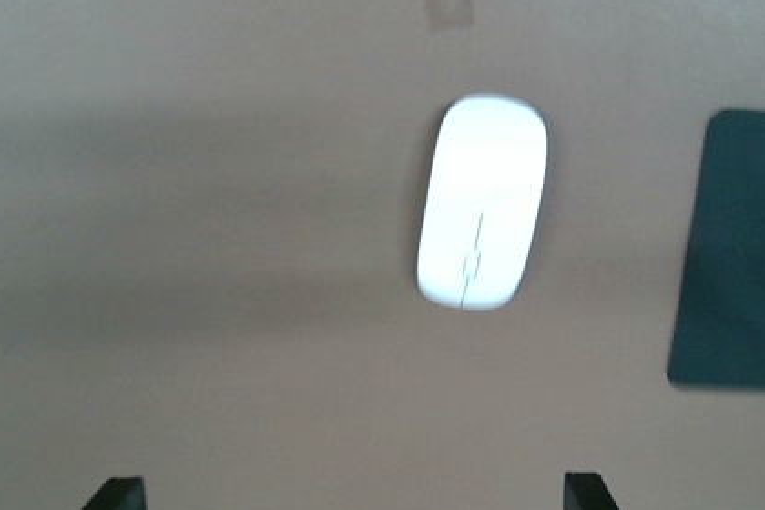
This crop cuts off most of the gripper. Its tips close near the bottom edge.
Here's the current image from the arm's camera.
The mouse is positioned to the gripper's right.
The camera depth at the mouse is 36.5 cm.
